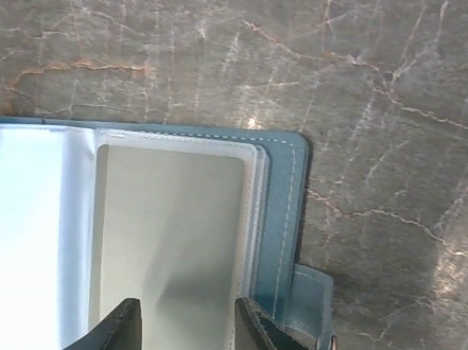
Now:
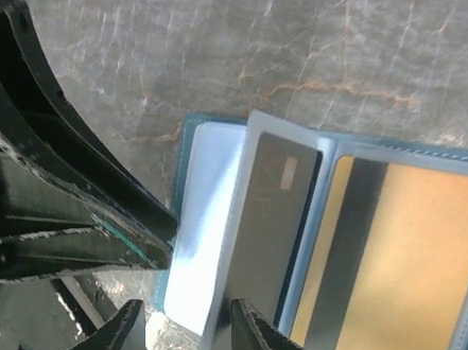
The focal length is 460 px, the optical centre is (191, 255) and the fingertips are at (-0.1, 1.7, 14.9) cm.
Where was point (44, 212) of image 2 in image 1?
out of view
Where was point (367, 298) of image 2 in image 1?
[155, 287]
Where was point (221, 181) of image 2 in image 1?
out of view
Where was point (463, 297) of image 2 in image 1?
[235, 271]
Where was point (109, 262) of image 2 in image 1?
out of view
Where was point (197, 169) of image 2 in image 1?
out of view
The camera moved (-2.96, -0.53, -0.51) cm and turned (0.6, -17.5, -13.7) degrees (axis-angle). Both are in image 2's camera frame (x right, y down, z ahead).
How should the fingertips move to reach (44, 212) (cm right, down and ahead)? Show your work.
Same point in image 1: out of view, so can't triangulate
Estimated depth: about 19.1 cm
Right of the camera = (x - centre x) * depth / focal length = (44 - 191) * 19.1 / 460 = -6.1 cm
Down from the camera = (y - centre y) * depth / focal length = (212 - 255) * 19.1 / 460 = -1.8 cm
Offset = (right, down, depth) - fingertips = (-6.1, -1.8, 19.1) - (-0.1, 1.7, 14.9) = (-6.0, -3.5, 4.2) cm
Is that point where the fingertips would close? no
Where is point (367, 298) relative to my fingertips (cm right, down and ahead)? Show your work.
Same point in image 1: (155, 287)
Lens distortion: small
Without the rotation = (155, 287) rotated by (-0.6, 17.5, 13.7) degrees = (289, 300)
Shift in x = 289 - 367 = -78 px
Pixels from centre = 289 - 191 = 98 px
Depth = (focal length * move right - pixels from centre * move ahead) / shift = (460 * (-2.96) - 98 * (-0.51)) / (-78) = (-1361.6 - (-49.98)) / (-78) = -1311.62 / (-78) = 16.8 cm
Right of the camera = (x - centre x) * depth / focal length = (367 - 191) * 16.8 / 460 = 6.4 cm
Down from the camera = (y - centre y) * depth / focal length = (298 - 255) * 16.8 / 460 = 1.6 cm
Offset = (right, down, depth) - fingertips = (6.4, 1.6, 16.8) - (-0.1, 1.7, 14.9) = (6.5, -0.1, 1.9) cm
Is that point where the fingertips would close? no
